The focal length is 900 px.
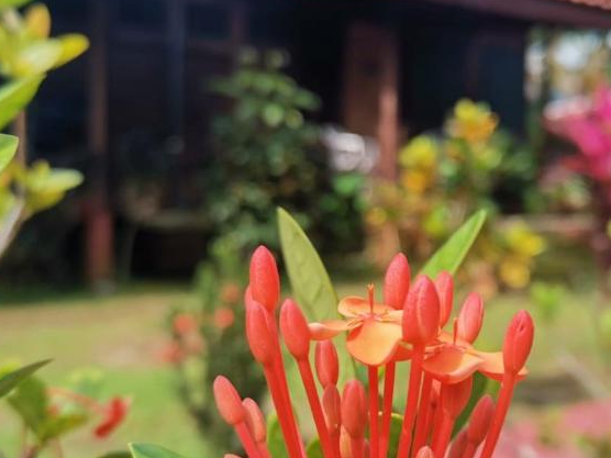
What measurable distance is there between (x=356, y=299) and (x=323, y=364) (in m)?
0.06

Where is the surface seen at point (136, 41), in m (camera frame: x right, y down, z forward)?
(-1.57, -1.76, 8.46)

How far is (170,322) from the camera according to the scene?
12.3ft

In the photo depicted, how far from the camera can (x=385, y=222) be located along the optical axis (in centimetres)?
420

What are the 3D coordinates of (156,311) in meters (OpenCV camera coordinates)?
(-1.07, 0.60, 6.50)

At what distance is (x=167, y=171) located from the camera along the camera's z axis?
8.08m

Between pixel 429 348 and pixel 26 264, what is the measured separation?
23.6 feet

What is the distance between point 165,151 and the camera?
8.15 metres

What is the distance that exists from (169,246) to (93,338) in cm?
249

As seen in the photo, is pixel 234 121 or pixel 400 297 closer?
pixel 400 297

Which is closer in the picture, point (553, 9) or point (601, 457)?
point (601, 457)

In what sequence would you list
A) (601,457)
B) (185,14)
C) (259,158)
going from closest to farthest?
(601,457), (259,158), (185,14)

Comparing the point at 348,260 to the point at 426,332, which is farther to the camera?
the point at 348,260

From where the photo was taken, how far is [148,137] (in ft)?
26.7

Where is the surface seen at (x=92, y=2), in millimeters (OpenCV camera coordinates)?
(-1804, -1924, 7706)

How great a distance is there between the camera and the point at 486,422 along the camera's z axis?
0.49 m

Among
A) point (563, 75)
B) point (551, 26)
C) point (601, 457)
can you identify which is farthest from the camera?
point (563, 75)

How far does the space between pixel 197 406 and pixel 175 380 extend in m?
0.53

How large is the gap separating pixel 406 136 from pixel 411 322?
9284mm

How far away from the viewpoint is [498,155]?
13.9 ft

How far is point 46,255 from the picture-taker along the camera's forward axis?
23.9 feet

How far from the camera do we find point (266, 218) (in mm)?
7346

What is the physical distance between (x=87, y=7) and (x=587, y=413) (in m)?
6.14
